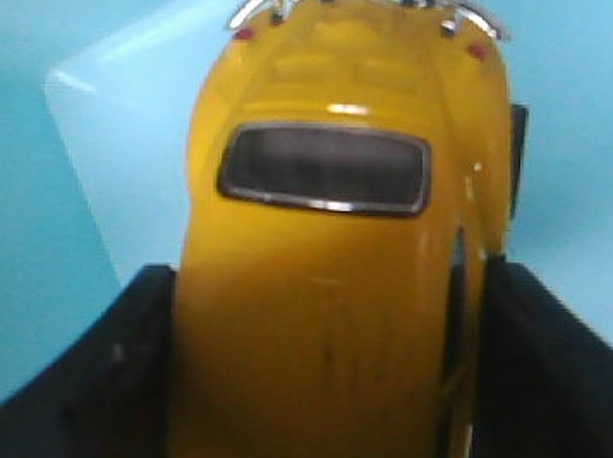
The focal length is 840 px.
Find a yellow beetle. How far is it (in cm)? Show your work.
Position in the image: (351, 132)
Endpoints: (181, 267), (481, 291)
Apparent size = √((481 − 181)² + (291 − 267)²) = 301 px
True size ≈ 3.8 cm
Depth = focal length × true size ÷ apparent size = 840 × 3.8 ÷ 301 = 10.6 cm
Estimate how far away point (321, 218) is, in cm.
10.0
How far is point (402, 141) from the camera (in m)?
0.10
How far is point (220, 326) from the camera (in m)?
0.10
